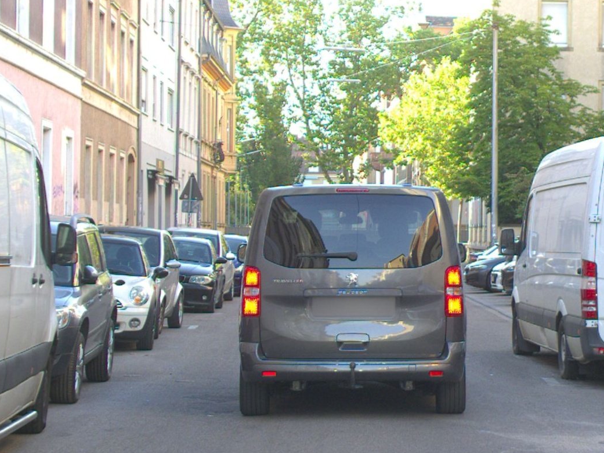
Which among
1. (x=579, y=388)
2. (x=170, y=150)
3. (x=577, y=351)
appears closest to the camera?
(x=579, y=388)

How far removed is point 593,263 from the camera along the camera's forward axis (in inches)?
773

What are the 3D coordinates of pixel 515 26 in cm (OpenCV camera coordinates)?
(826, -769, 7672)

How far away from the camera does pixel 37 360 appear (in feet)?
43.6

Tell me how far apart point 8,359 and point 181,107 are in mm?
54325

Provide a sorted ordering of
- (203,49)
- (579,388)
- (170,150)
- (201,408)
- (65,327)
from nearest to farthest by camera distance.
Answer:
(65,327), (201,408), (579,388), (170,150), (203,49)

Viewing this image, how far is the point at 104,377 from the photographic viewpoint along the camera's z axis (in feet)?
65.8

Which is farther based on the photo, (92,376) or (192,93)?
(192,93)

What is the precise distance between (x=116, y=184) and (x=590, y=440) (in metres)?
36.4

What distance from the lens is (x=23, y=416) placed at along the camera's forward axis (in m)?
13.2

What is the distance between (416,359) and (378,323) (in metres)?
0.40

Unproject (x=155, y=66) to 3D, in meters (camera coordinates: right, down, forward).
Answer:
(-4.22, -4.57, 57.56)

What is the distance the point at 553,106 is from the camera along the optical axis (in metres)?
75.8

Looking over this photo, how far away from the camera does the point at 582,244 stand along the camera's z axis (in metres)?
20.5

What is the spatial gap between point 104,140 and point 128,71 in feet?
17.7

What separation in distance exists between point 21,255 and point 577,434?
186 inches

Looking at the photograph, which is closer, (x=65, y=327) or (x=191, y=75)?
(x=65, y=327)

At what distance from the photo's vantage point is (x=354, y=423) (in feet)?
50.7

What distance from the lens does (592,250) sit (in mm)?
19834

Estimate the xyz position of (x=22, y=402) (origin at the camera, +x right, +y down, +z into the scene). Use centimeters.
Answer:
(-180, 113, 1288)

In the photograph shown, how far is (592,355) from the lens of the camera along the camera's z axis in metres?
20.1

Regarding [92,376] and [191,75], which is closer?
[92,376]

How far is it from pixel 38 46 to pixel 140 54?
17.1 metres
